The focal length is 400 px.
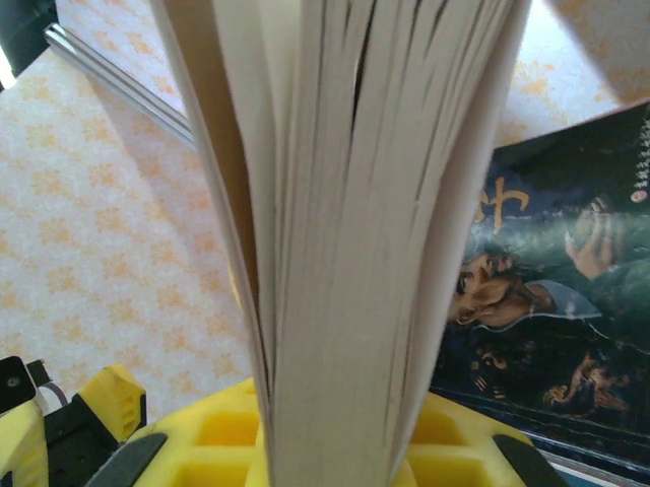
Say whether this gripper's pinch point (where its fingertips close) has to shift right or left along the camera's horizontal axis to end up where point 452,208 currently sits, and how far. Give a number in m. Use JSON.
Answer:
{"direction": "right", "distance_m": 0.017}

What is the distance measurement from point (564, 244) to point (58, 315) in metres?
0.852

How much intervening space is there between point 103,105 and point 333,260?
3.109 ft

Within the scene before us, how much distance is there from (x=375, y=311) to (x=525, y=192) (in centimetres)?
16.0

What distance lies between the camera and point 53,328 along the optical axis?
2.418ft

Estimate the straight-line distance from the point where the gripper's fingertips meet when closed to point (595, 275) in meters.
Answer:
0.118

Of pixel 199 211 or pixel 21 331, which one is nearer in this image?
pixel 21 331

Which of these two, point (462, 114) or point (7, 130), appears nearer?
point (462, 114)

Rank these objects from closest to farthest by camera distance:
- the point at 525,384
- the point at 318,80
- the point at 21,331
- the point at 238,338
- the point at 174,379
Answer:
the point at 318,80
the point at 525,384
the point at 21,331
the point at 174,379
the point at 238,338

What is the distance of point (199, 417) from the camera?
72mm

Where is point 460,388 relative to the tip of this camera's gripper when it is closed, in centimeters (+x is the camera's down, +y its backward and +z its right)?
(3.0, -8.0, 5.7)

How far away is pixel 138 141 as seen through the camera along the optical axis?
850 mm

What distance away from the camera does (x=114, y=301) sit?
2.597 ft

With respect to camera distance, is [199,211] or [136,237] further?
[199,211]

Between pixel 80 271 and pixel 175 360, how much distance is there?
0.260 meters

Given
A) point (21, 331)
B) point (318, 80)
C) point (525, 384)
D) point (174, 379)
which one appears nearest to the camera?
point (318, 80)

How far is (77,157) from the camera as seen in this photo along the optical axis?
0.789 metres

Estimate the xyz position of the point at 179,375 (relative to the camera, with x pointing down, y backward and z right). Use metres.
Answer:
(0.287, -0.834, -0.316)

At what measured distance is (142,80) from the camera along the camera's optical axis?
821 mm

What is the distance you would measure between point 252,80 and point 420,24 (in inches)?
0.87

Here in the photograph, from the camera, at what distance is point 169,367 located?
2.713 feet

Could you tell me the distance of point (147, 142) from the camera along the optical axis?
859 millimetres

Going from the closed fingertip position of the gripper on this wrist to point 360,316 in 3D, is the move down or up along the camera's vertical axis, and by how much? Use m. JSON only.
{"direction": "up", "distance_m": 0.024}

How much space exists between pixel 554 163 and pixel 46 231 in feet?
2.814

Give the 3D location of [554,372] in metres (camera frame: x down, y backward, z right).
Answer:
(0.049, -0.147, 0.084)

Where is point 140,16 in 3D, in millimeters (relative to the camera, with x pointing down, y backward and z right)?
(-371, -653, -313)

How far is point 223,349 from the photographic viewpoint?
888 millimetres
